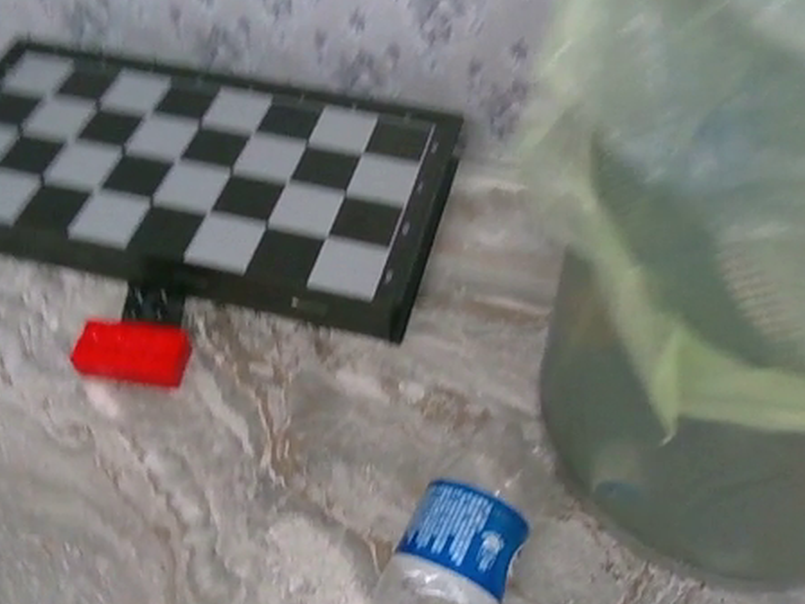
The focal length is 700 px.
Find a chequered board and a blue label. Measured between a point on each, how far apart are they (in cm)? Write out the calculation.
Chequered board: at (239, 191), depth ≈ 45.8 cm
Blue label: at (464, 527), depth ≈ 32.3 cm
Difference across the image ≈ 23.5 cm
Depth difference = 45.8 − 32.3 = 13.5 cm
Total distance = √(difference across the image² + depth difference²) = √(23.5² + 13.5²) = 27.1 cm
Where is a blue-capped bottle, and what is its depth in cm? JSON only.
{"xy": [439, 590], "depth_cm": 31.3}
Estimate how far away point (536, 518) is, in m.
0.39
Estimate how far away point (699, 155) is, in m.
0.16
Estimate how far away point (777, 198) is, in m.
0.15
